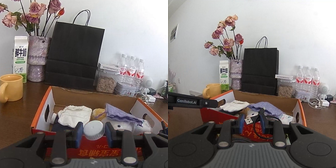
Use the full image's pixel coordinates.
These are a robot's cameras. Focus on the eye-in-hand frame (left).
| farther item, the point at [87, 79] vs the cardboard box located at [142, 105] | The point at [87, 79]. |
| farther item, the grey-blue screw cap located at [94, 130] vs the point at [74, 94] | The point at [74, 94]. |
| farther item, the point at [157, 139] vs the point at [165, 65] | The point at [165, 65]. |
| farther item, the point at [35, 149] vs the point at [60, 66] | The point at [60, 66]. |
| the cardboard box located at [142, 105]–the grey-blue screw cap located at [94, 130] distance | 32.5 centimeters. |
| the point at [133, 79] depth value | 70.2 centimeters. |
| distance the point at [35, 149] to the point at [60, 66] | 55.5 centimeters. |
